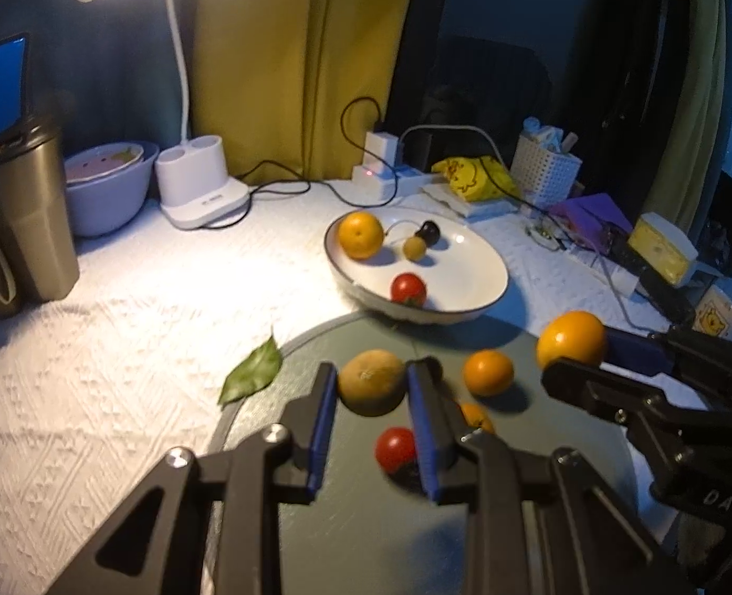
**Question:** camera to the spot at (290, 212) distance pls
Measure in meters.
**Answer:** It's 0.377 m away.

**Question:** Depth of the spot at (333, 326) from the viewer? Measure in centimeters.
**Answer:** Depth: 24.8 cm.

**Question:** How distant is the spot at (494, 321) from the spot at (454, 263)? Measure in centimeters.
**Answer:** Approximately 8.3 cm.

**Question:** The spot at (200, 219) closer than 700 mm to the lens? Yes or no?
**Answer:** Yes.

